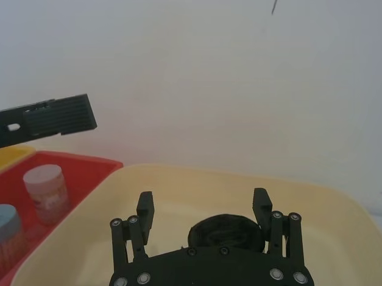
Taking depth into account, the white-lidded jar near column 46, row 192 and the spot at column 111, row 22 are 10.9 inches apart.
As for the spot at column 51, row 11 and the white-lidded jar near column 46, row 192, the farther away is the spot at column 51, row 11.
Measured point to point, the spot at column 51, row 11 and the spot at column 278, row 113 are 16.1 inches apart.
From the viewpoint of this photo, the spot at column 203, row 184 is 15.3 inches away.
The spot at column 111, row 22 has a depth from the camera of 15.0 inches.
The spot at column 278, row 113 lies at roughly 15.2 inches from the camera.
